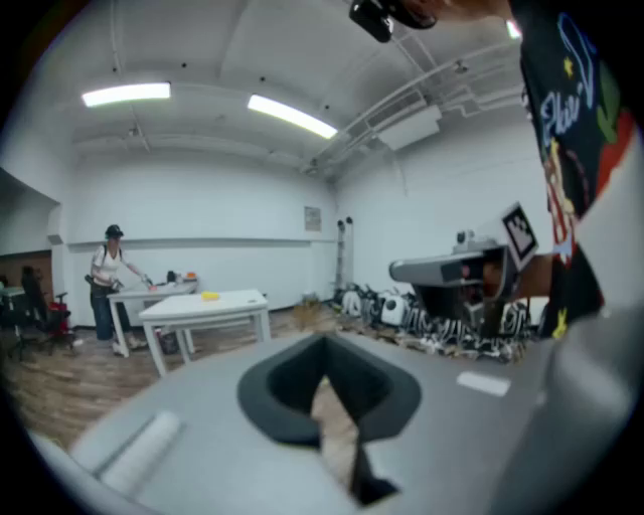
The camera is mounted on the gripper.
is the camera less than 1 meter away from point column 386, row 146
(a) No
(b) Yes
(a)
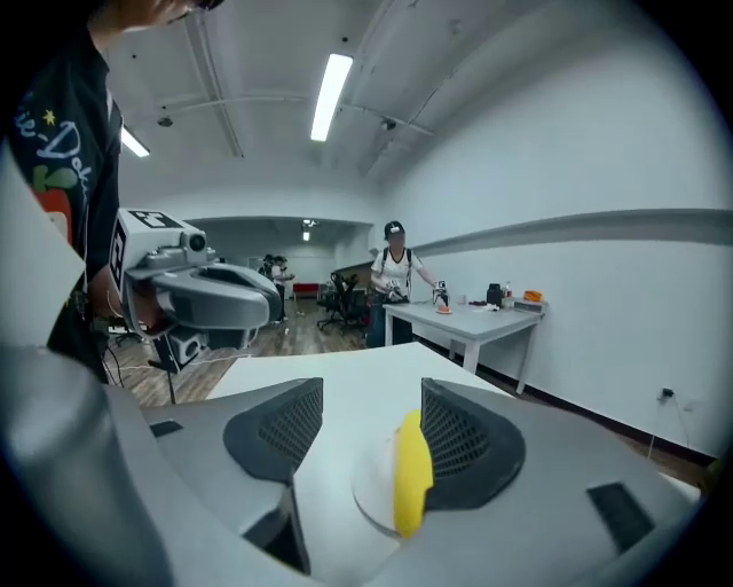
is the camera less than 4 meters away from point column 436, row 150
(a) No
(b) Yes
(b)
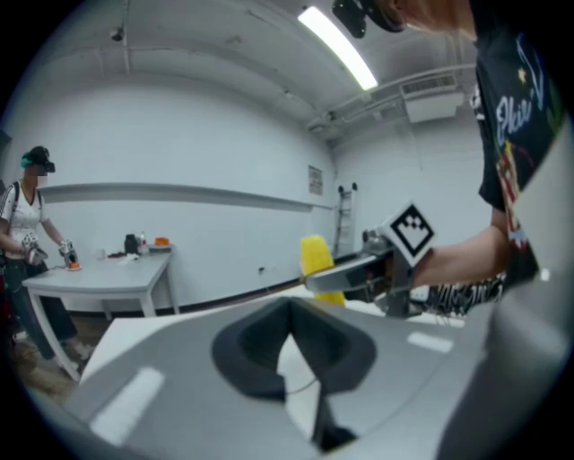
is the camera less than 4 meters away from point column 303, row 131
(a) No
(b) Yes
(b)
